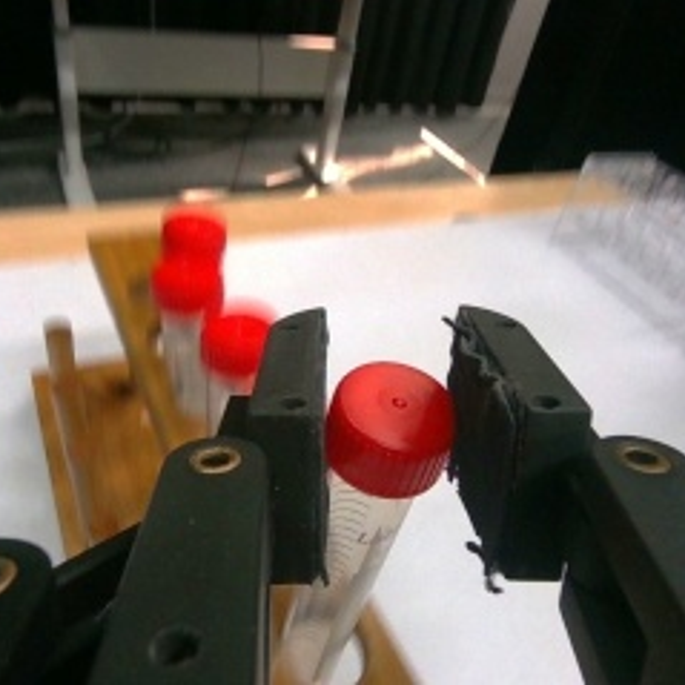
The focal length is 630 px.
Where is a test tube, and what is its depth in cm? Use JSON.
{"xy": [187, 279], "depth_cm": 17.6}
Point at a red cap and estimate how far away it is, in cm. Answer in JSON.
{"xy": [388, 434], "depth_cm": 8.7}
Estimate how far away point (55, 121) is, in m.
1.95
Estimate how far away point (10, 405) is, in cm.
29.7
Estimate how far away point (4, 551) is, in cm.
6.0
